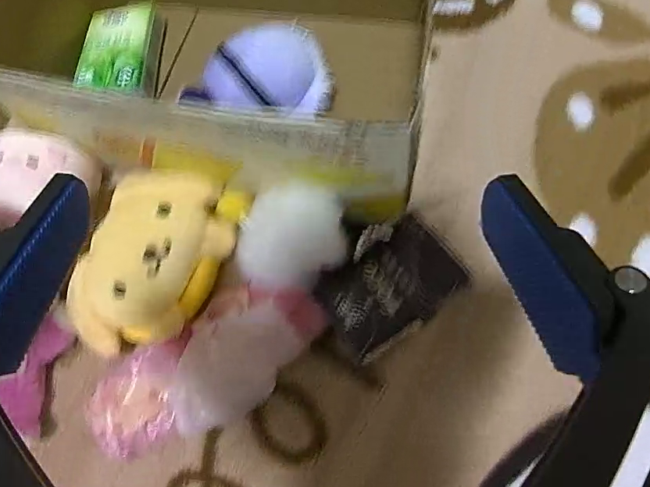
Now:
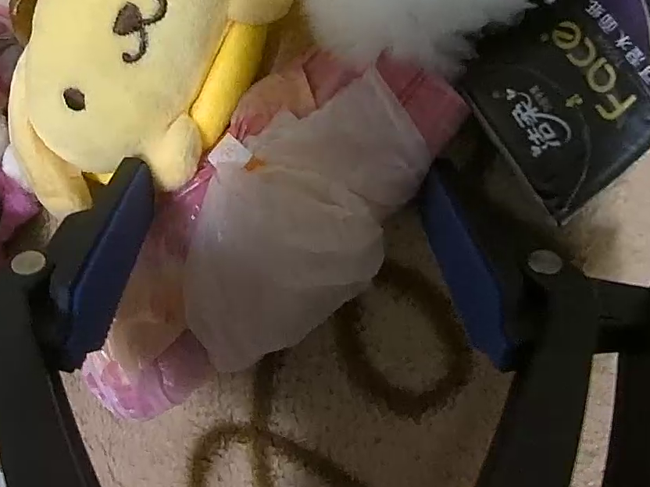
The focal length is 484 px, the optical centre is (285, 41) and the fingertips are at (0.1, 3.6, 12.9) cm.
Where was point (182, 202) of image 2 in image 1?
[172, 347]
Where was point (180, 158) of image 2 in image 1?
[173, 324]
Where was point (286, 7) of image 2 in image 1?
[229, 252]
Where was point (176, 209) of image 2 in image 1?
[169, 350]
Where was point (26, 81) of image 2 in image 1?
[87, 278]
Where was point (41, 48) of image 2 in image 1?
[99, 263]
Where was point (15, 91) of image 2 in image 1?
[76, 280]
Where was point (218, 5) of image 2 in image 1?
[195, 249]
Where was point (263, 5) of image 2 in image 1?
[218, 250]
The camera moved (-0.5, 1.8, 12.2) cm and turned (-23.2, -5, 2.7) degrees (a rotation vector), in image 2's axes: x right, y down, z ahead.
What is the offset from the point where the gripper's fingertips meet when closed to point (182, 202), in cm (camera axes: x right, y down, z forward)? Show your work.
Same point in image 1: (172, 347)
Lens distortion: too large to triangulate
Estimated depth ≈ 11.1 cm
Right of the camera ≈ -2.5 cm
Down from the camera ≈ 3.9 cm
From the fingertips = (right, down, depth) - fingertips = (-2.5, 3.9, 11.1) - (0.1, 3.6, 12.9) = (-2.6, 0.3, -1.8) cm
Between the fingers? maybe
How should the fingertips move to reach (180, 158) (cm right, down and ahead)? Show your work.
Same point in image 1: (173, 324)
Lens distortion: too large to triangulate
Estimated depth ≈ 11.0 cm
Right of the camera ≈ -2.5 cm
Down from the camera ≈ 2.8 cm
From the fingertips = (right, down, depth) - fingertips = (-2.5, 2.8, 11.0) - (0.1, 3.6, 12.9) = (-2.6, -0.8, -1.9) cm
Between the fingers? maybe
